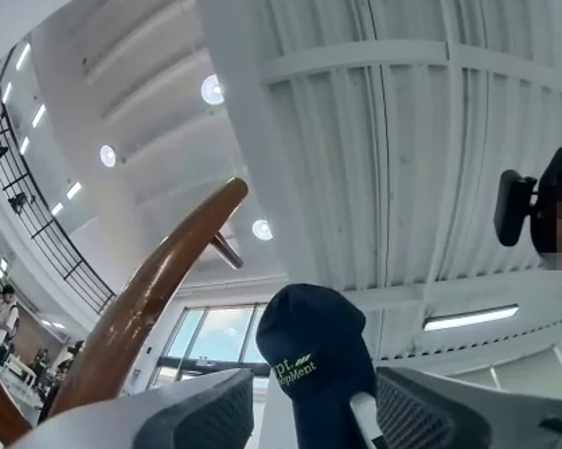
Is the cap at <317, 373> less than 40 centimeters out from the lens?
yes
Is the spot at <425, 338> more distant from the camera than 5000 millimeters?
no
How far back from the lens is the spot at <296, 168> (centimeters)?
151
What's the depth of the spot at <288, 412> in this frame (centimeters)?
251
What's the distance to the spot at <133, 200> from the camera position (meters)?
5.90
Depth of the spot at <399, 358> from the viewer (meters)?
2.69
